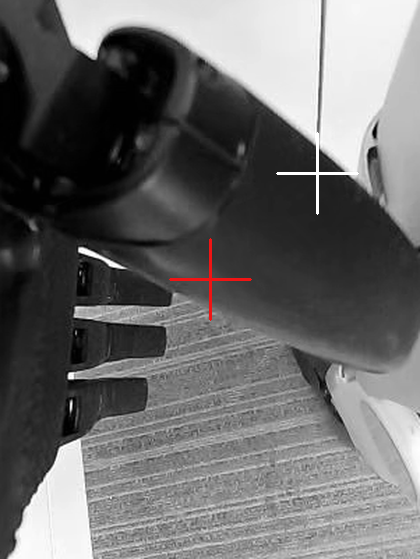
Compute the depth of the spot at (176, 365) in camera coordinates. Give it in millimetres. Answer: 638
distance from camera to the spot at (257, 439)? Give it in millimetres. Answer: 600
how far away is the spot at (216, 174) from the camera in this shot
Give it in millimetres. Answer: 51
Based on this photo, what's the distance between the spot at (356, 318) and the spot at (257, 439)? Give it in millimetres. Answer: 571
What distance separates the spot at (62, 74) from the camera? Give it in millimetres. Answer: 47
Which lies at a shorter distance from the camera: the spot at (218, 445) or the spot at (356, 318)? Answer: spot at (356, 318)
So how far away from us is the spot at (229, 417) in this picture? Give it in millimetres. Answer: 611
